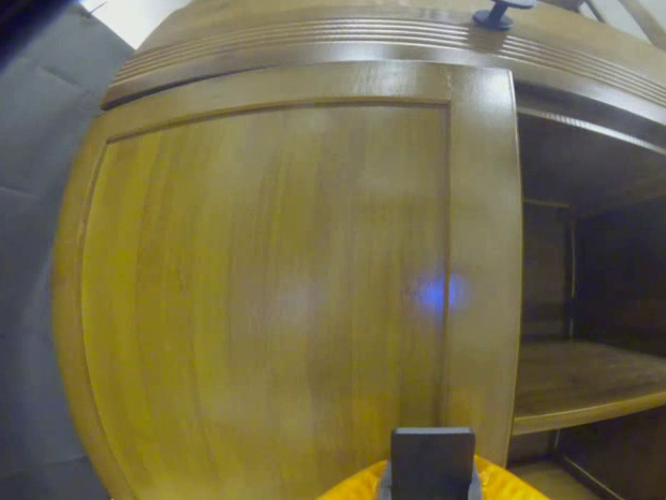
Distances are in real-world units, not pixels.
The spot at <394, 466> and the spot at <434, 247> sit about 10.7 centimetres from each other.
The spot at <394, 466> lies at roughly 10.6 centimetres from the camera.
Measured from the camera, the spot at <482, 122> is 14.9 centimetres away.
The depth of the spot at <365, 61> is 16.8 centimetres.
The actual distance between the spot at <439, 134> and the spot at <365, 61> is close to 6.9 centimetres.
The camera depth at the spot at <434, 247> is 14.6 centimetres.
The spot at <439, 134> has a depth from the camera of 15.4 centimetres.
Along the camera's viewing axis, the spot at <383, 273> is 15.0 centimetres out.
